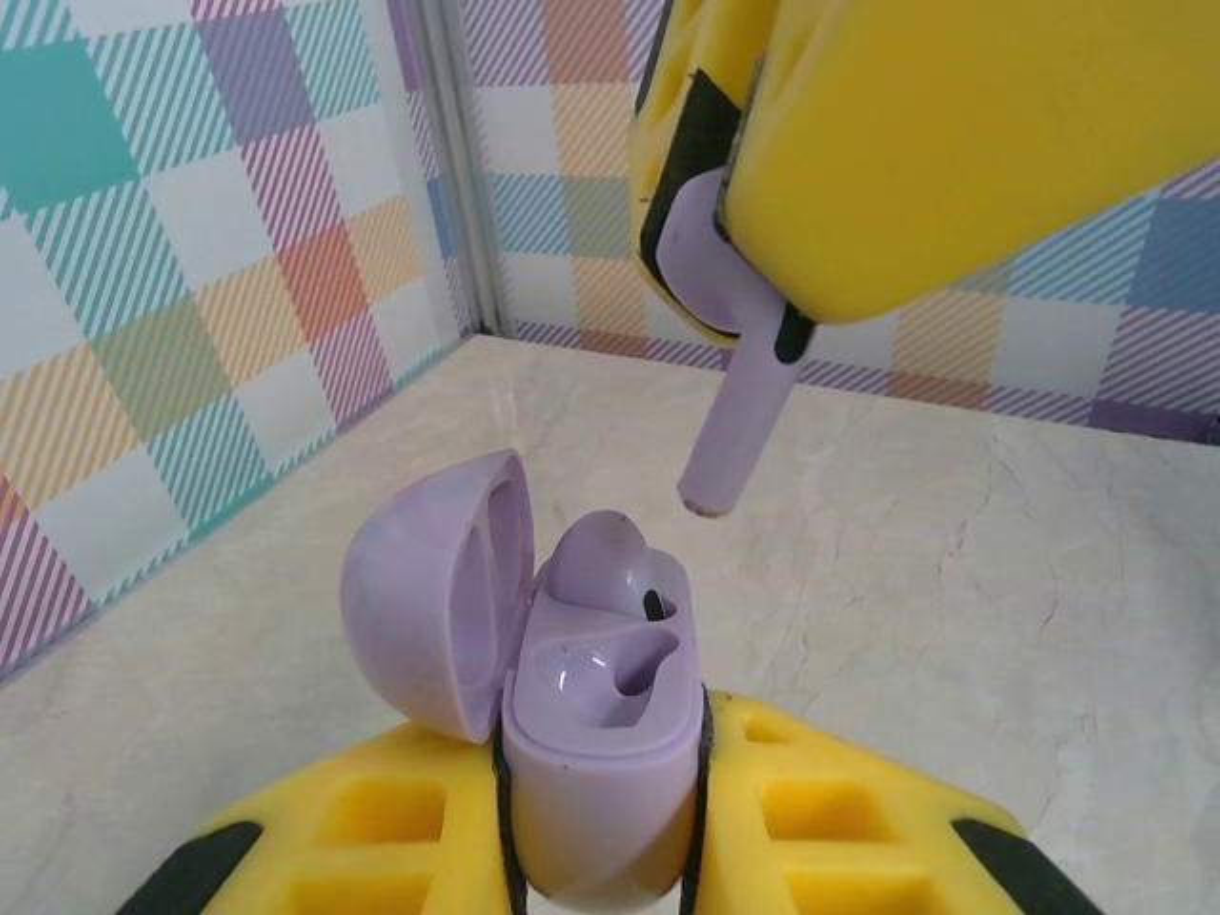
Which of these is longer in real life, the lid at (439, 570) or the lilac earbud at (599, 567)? The lid.
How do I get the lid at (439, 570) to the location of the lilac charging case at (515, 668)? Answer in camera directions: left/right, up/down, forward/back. 6 millimeters to the right, then 12 millimeters down, then 12 millimeters forward.
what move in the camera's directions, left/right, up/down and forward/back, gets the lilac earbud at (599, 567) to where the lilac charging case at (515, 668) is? 9 millimeters to the left, then 9 millimeters down, then 12 millimeters back.
